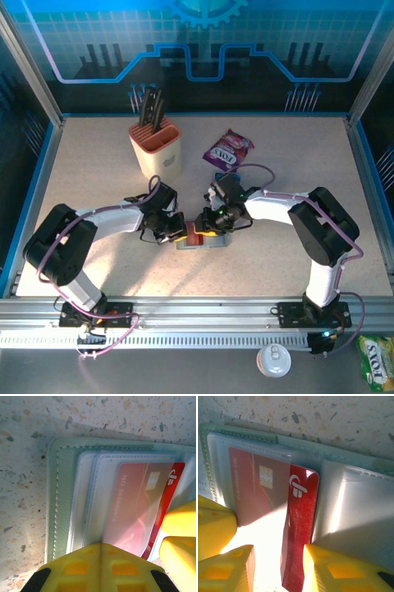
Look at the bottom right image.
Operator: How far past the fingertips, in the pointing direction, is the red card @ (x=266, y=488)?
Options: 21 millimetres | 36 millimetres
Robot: 21 millimetres
